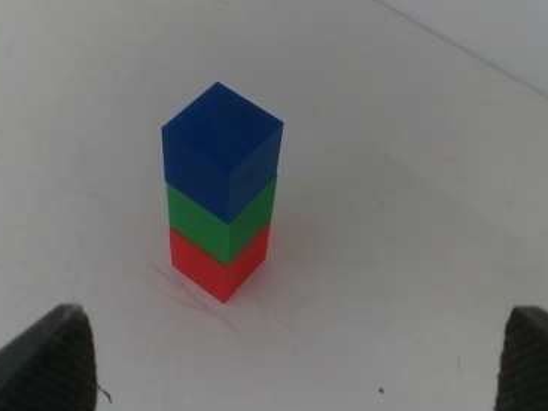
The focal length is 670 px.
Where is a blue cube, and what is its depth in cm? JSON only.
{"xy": [224, 133], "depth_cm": 36.6}
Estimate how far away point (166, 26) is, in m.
0.65
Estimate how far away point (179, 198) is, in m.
0.41
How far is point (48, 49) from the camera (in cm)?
61.0
